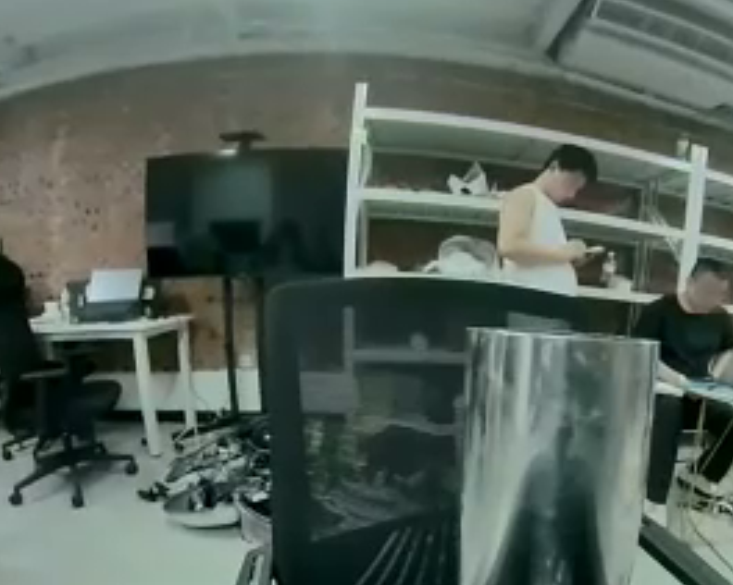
Is pixel <409, 478> nearer the camera than pixel <217, 259>, or is it the reverse?
1) pixel <217, 259>
2) pixel <409, 478>
2

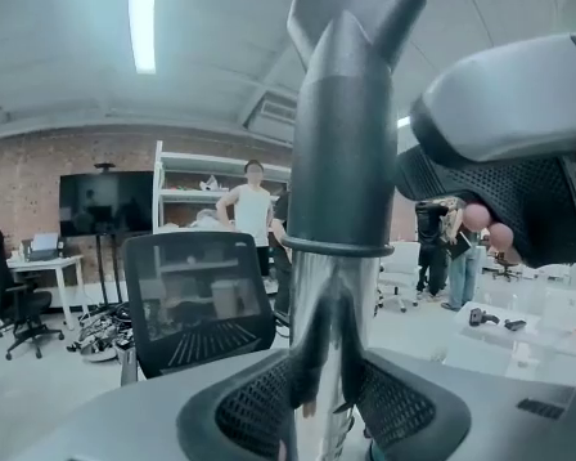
Is pixel <415, 269> nearer the camera than pixel <166, 215>, or is it the reverse?
1) pixel <166, 215>
2) pixel <415, 269>
2

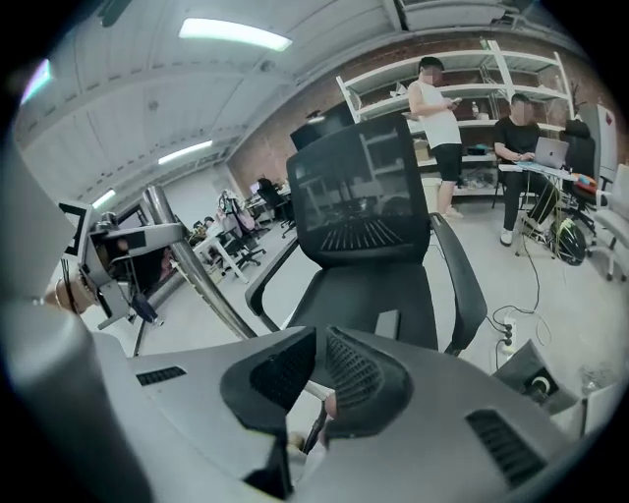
Is the nozzle at <388, 325> nearer the camera than pixel <363, 262>, or is it the reverse?
1) the nozzle at <388, 325>
2) pixel <363, 262>
1

